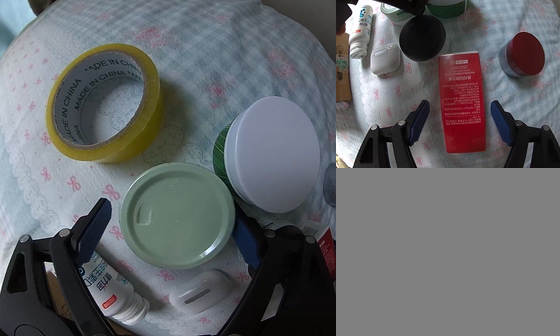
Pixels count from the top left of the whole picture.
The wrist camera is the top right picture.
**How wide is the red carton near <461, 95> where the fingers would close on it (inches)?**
That'd be about 1.6 in.

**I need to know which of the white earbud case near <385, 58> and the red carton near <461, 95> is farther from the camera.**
My answer is the white earbud case.

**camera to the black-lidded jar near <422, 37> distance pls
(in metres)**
The depth is 0.094 m.

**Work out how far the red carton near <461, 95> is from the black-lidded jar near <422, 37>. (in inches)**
Straight line: 2.7 in.

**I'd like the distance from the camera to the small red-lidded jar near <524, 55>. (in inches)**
Maybe 3.8 in.

